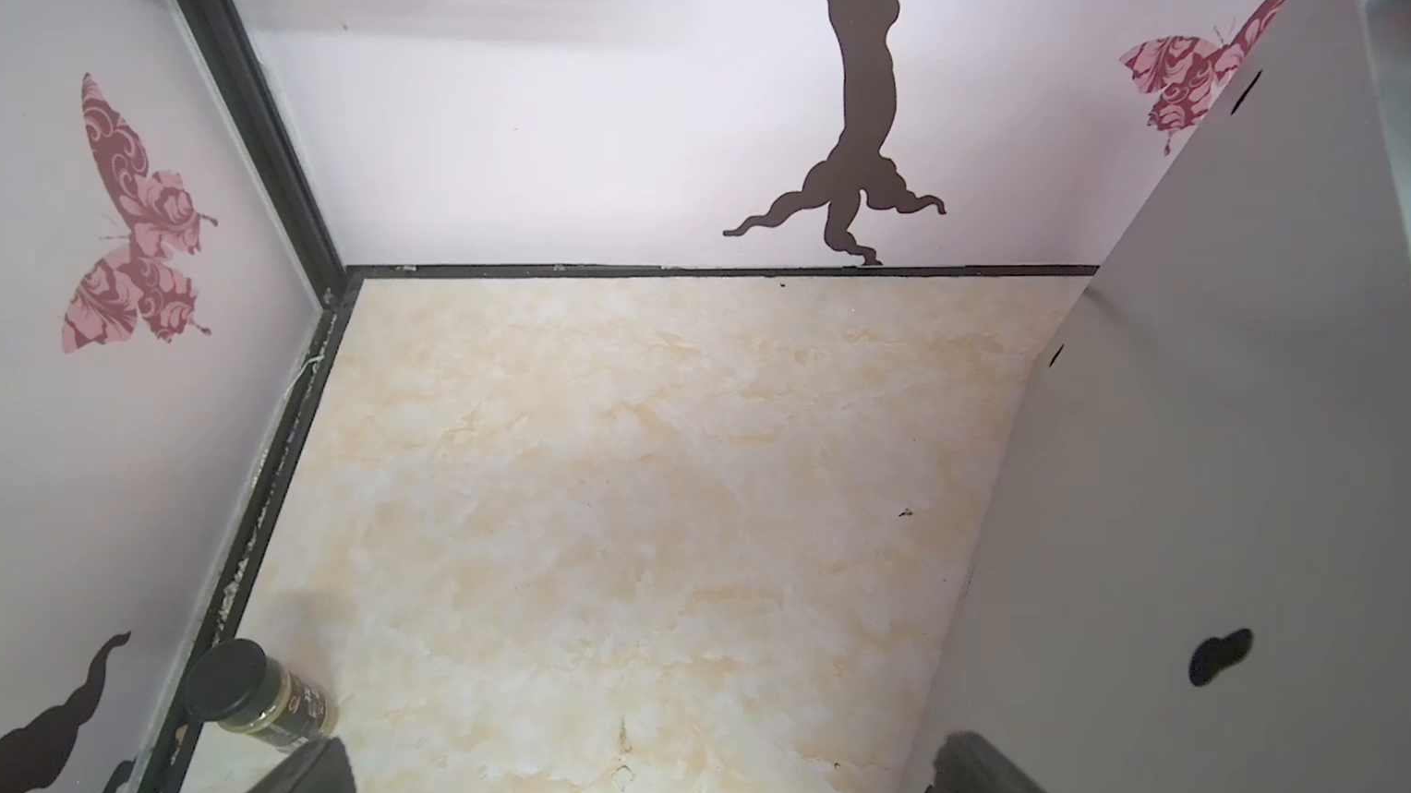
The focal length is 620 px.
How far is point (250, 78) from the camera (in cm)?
54.8
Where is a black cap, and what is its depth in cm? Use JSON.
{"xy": [223, 685], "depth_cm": 33.8}
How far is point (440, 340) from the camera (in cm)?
64.1
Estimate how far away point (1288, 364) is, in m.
0.212
